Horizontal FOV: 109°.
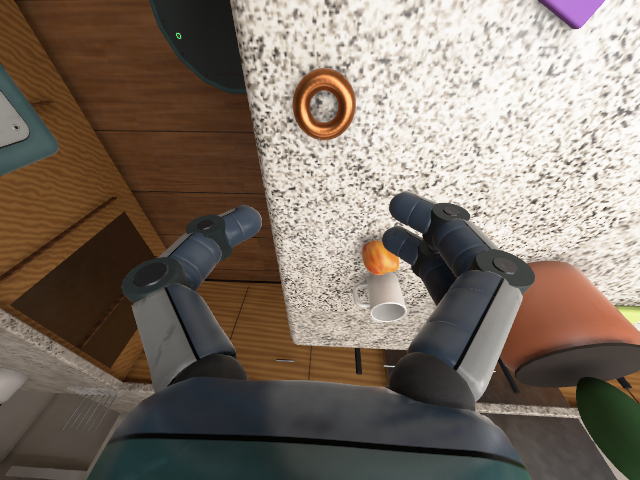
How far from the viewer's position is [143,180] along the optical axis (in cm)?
151.6

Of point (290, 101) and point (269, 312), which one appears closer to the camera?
point (290, 101)

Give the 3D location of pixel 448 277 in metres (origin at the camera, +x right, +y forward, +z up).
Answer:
(0.049, 0.088, -0.014)

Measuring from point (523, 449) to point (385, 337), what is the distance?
3.937ft

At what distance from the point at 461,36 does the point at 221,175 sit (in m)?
1.441

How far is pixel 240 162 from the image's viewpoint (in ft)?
4.597

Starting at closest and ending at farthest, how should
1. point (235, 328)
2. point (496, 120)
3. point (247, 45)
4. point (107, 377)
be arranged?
point (247, 45), point (496, 120), point (107, 377), point (235, 328)

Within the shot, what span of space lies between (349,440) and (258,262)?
2.038 m

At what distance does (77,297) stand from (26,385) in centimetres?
82.3

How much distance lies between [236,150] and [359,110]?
1205mm

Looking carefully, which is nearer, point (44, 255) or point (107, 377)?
point (44, 255)

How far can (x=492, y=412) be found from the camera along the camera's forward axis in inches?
51.26

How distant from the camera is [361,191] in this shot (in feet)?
1.388

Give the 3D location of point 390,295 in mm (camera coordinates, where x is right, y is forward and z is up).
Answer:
(154, 500, -121)

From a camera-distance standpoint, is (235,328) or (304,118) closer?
(304,118)

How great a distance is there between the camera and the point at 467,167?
38.4cm

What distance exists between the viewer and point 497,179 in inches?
15.56

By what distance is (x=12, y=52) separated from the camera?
0.928 meters

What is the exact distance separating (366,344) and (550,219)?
62.9 centimetres

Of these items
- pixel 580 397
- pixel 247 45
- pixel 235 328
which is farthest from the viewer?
pixel 235 328

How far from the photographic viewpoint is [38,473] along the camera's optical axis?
5.101ft

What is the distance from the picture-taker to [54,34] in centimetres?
104.4

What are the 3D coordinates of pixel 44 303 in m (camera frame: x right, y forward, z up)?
(-1.272, 1.059, -0.293)
